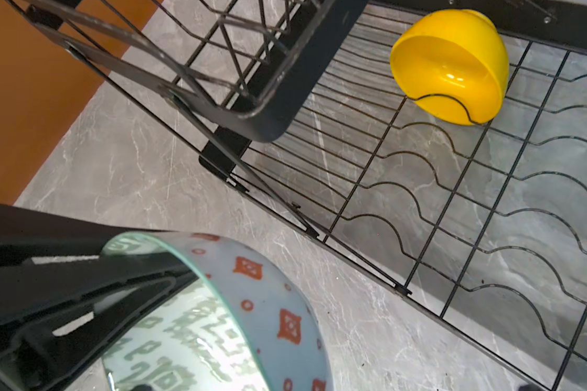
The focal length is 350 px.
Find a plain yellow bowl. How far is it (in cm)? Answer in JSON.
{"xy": [455, 62], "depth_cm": 35.4}
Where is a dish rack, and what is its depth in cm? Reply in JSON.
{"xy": [535, 223], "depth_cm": 31.9}
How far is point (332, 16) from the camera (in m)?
0.141
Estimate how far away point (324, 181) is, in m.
0.401
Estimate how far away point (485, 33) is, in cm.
28.2
